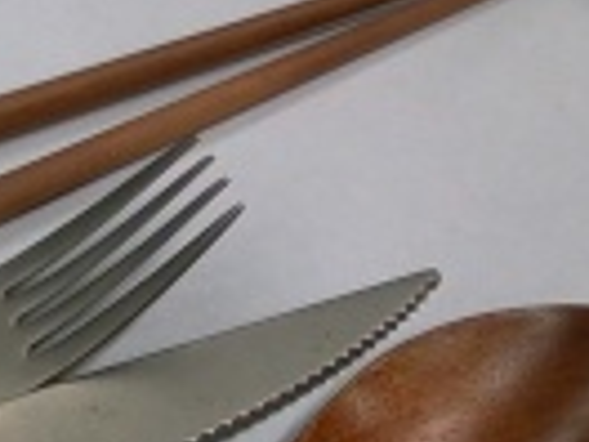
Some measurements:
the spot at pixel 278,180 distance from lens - 18.5 centimetres
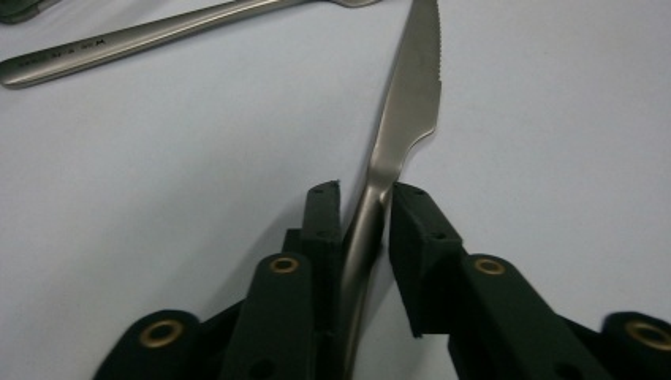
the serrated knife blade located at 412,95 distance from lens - 12.4 centimetres
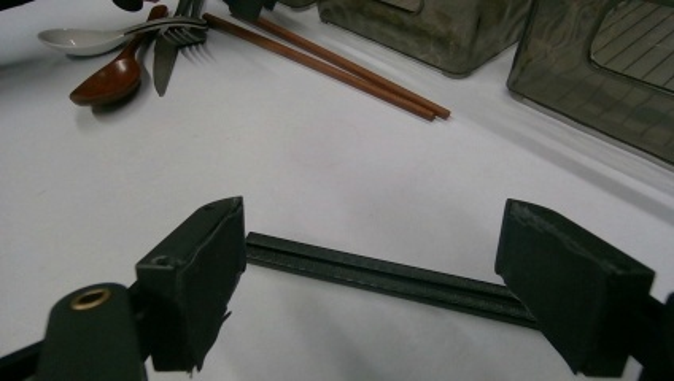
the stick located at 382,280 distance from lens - 13.5 centimetres
